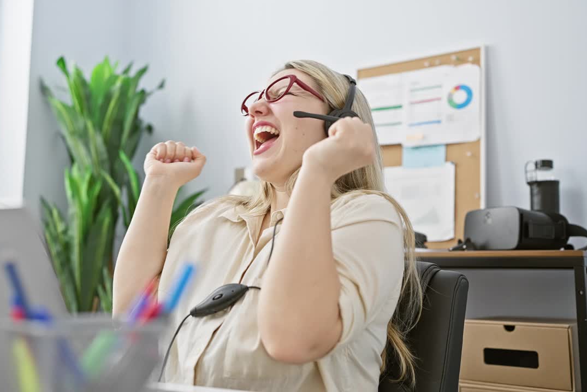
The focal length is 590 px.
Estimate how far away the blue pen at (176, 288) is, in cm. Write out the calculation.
Edge pixels: (192, 263), (163, 314)
True size across the line of sight ~ 4.1 cm
Size in the image = sqrt((192 - 163)**2 + (314 - 263)**2) = 59 px
Depth = focal length * true size / size in the image = 590 * 4.1 / 59 = 41.0 cm
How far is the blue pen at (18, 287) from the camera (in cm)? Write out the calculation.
Edge pixels: (13, 262), (21, 319)
True size across the line of sight ~ 3.9 cm
Size in the image = sqrt((21 - 13)**2 + (319 - 262)**2) = 58 px
Depth = focal length * true size / size in the image = 590 * 3.9 / 58 = 39.7 cm
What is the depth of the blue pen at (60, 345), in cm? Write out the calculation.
Edge pixels: (43, 308), (71, 391)
True size across the line of sight ~ 5.6 cm
Size in the image = sqrt((71 - 43)**2 + (391 - 308)**2) = 88 px
Depth = focal length * true size / size in the image = 590 * 5.6 / 88 = 37.5 cm
